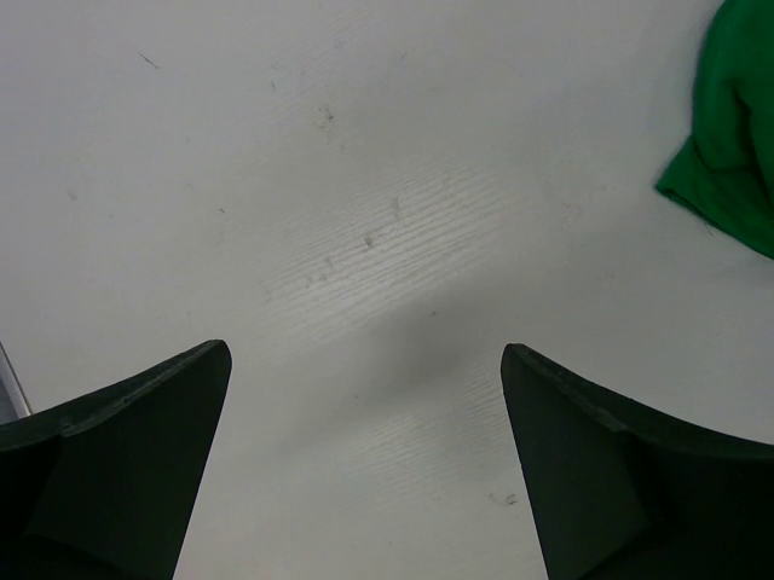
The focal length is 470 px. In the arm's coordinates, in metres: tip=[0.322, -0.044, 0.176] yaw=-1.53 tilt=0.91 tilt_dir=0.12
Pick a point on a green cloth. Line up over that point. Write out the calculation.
Green cloth: pixel (718, 175)
Where the gripper would land: (400, 329)
Offset right in the image ≈ 0.189 m
Offset up in the image ≈ 0.092 m
Image right, in the arm's axes = (cos(yaw), sin(yaw)) = (cos(-1.53), sin(-1.53)) = (0.041, -0.999)
Image up, in the arm's axes = (-sin(yaw), cos(yaw)) = (0.999, 0.041)
Move = offset right × image right + offset up × image up = 0.189 × (0.041, -0.999) + 0.092 × (0.999, 0.041) = (0.100, -0.185) m
Goal = tip + move = (0.322, -0.044) + (0.100, -0.185) = (0.422, -0.229) m
Length of the move = √(0.100² + (-0.185)²) = 0.210 m
Lined up already (within 0.02 m)? 0.210 ≥ 0.02, so no
